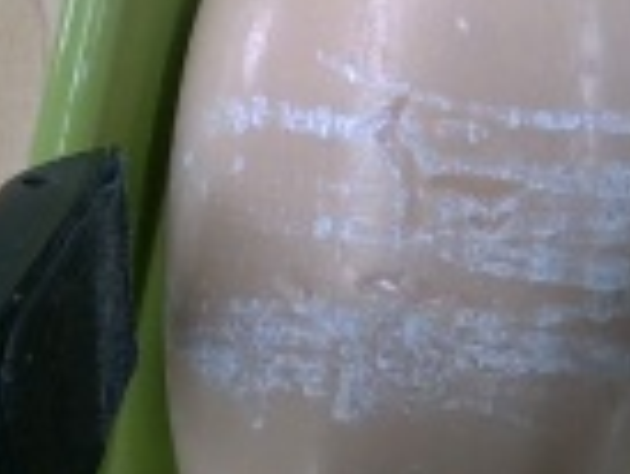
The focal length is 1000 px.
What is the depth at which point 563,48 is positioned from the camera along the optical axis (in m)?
0.077

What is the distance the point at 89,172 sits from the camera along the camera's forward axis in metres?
0.090

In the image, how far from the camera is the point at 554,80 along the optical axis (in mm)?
77

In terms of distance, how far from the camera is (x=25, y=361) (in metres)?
0.070

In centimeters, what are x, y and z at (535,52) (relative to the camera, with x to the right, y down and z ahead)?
(1.7, -1.4, 7.7)

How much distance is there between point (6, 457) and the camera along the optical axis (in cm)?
6.8

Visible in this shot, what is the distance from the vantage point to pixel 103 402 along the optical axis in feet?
0.289

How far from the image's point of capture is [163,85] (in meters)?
0.115

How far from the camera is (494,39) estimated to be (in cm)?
7.7

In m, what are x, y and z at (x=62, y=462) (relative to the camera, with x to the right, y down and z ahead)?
(-0.020, 0.017, 0.078)
